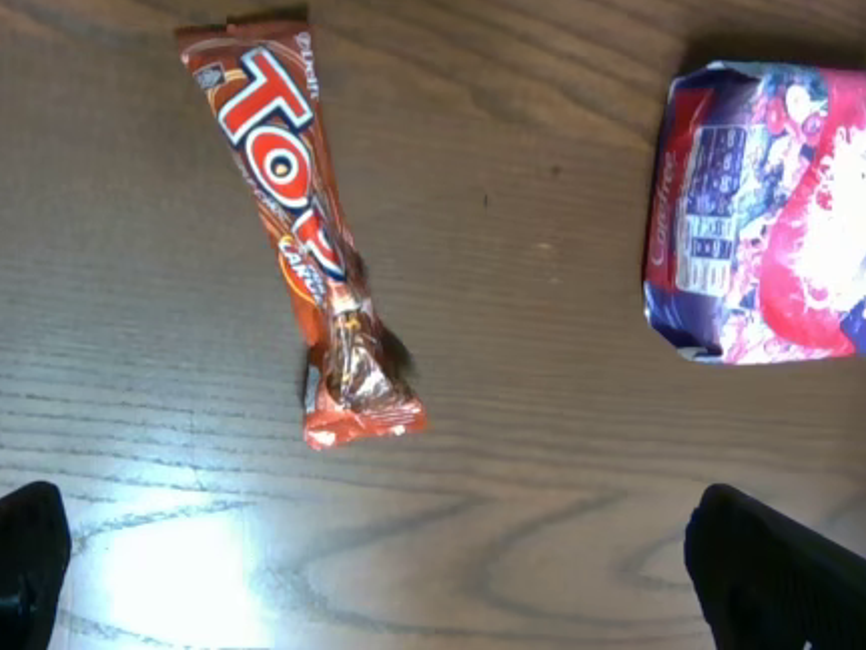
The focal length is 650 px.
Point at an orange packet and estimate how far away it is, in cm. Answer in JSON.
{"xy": [247, 57], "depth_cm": 23.4}
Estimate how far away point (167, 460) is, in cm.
27.3
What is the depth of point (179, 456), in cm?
27.4
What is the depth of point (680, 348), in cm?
31.3
